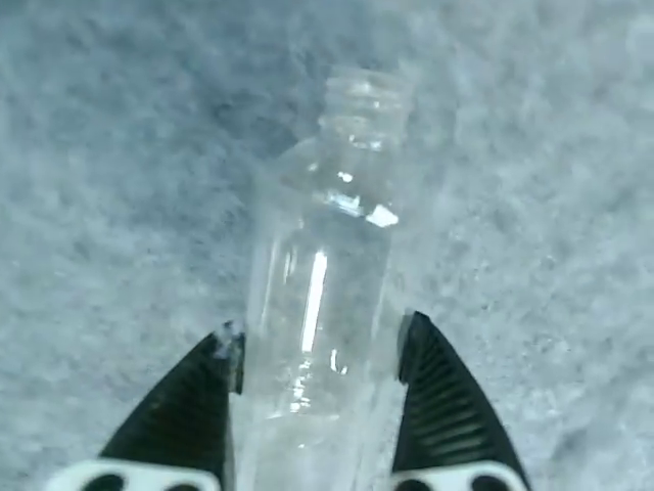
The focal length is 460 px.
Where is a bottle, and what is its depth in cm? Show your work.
Position in the image: (328, 219)
Endpoints: (253, 276), (382, 285)
Size in the image = √((382 - 253)² + (285 - 276)²) = 129 px
True size ≈ 3.6 cm
Depth = focal length · true size / size in the image = 460 · 3.6 / 129 = 12.8 cm
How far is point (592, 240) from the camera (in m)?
0.132
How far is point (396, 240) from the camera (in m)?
0.129
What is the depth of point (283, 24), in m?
0.109
